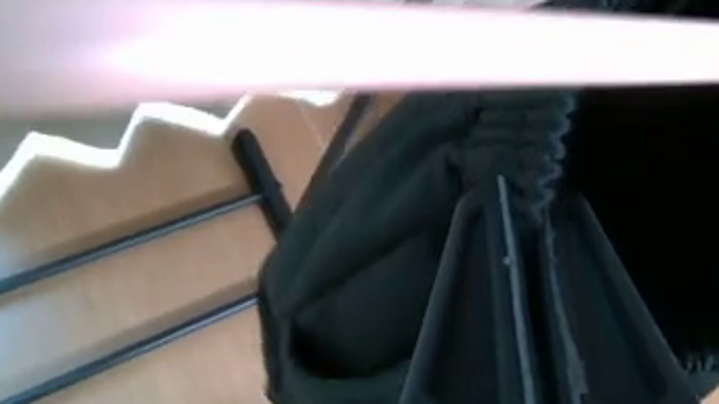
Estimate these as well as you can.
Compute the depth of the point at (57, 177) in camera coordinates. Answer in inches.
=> That's 45.4 inches.
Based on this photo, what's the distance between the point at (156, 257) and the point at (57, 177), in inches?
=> It's about 7.6 inches.
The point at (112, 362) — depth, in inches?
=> Around 41.8 inches.
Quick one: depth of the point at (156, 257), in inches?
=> 45.0 inches, roughly.
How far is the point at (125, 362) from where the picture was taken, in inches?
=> I'd estimate 42.0 inches.
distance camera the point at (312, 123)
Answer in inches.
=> 51.8 inches or so.
